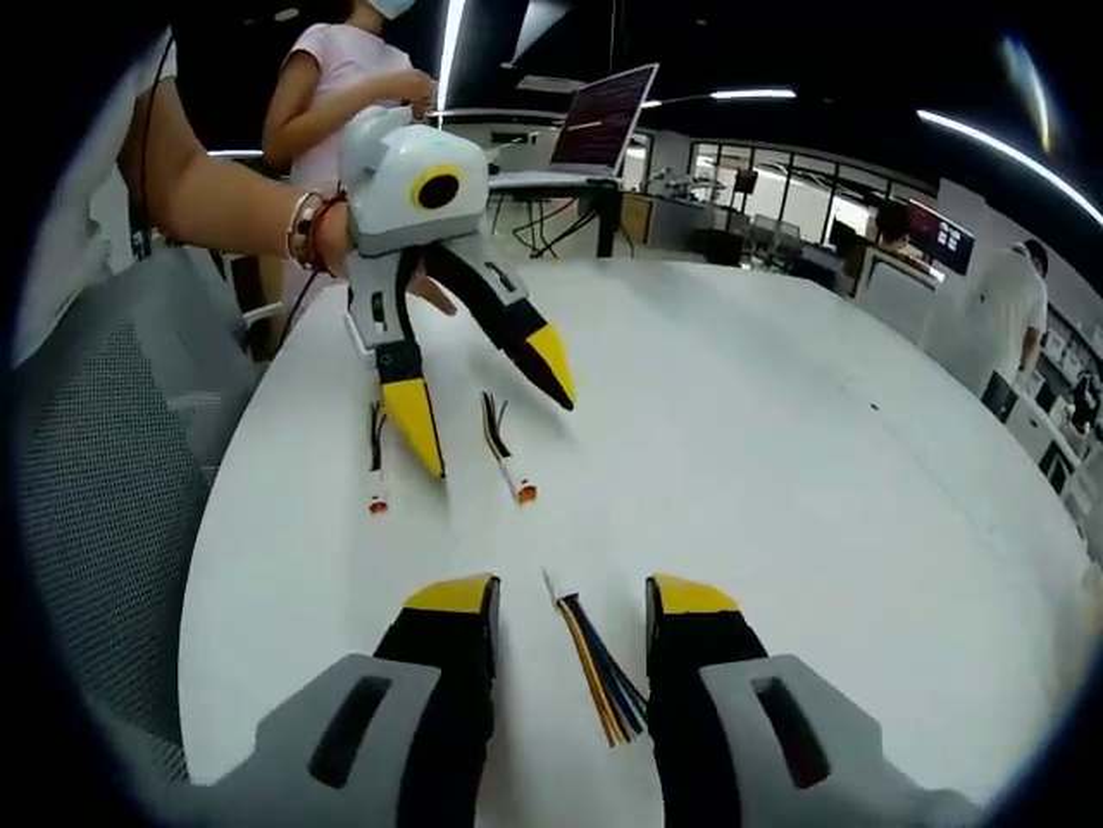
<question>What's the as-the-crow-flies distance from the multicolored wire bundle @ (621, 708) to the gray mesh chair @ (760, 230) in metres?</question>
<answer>5.783m</answer>
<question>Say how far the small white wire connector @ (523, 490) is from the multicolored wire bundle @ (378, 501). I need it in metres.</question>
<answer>0.077m</answer>
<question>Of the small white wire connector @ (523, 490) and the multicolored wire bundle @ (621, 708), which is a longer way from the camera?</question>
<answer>the small white wire connector</answer>
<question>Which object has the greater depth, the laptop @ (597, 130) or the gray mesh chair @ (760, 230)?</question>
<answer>the gray mesh chair</answer>
